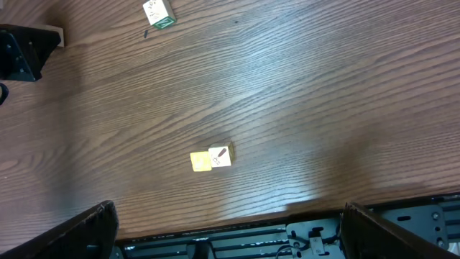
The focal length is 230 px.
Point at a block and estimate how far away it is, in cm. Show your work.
Pixel: (221, 150)
Edge pixels: (220, 143), (223, 166)
Apparent span = √((223 − 220)² + (166 − 143)²) = 23 px
Real span ≈ 3.5 cm
Distance from the camera = focal length × real span ÷ apparent span = 230 × 3.5 ÷ 23 = 35.0 cm
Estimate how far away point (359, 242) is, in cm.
8.3
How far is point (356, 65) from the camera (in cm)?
30.9
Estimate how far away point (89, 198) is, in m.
0.452
